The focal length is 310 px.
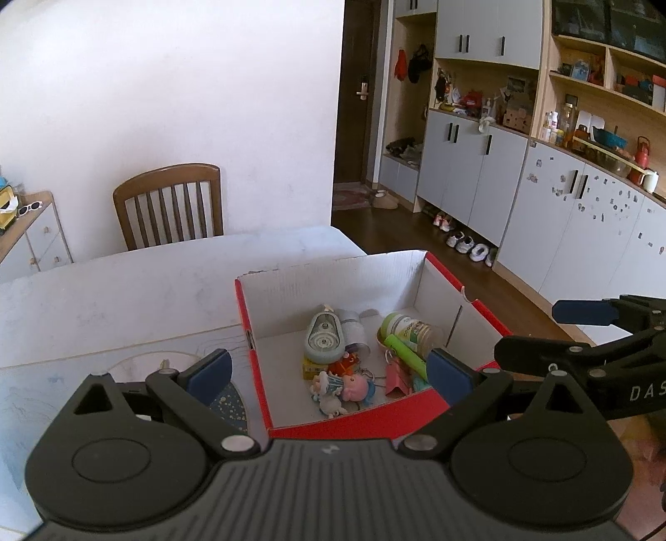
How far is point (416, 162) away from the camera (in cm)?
259.9

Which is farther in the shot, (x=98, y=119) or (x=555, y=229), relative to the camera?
(x=555, y=229)

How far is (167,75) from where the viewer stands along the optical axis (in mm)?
864

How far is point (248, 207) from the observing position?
1323 millimetres

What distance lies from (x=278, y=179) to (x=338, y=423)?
1227 millimetres

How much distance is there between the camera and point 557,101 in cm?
133.3

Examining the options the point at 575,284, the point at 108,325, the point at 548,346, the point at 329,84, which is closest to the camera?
the point at 548,346

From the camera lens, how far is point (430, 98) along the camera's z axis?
7.097 ft

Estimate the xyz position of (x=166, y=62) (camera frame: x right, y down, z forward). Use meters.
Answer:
(-0.607, -0.800, 0.832)

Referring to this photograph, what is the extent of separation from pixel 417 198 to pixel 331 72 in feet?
5.778

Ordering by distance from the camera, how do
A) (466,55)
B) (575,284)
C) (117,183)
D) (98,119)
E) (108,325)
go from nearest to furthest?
(108,325) → (98,119) → (117,183) → (575,284) → (466,55)

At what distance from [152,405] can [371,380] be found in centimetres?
33.2

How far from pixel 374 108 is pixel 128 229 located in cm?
259.0

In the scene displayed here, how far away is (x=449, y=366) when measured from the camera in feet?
0.369

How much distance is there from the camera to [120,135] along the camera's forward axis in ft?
2.977

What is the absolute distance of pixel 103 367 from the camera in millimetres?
351

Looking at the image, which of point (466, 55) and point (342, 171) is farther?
point (342, 171)

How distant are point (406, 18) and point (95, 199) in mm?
2834

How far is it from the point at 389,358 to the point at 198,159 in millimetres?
1099

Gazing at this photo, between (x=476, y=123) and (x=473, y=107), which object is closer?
(x=476, y=123)

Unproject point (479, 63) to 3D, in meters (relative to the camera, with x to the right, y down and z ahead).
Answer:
(1.065, -1.529, 1.647)

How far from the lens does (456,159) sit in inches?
82.21

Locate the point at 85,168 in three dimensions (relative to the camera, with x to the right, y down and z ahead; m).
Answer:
(-0.976, -0.435, 0.902)
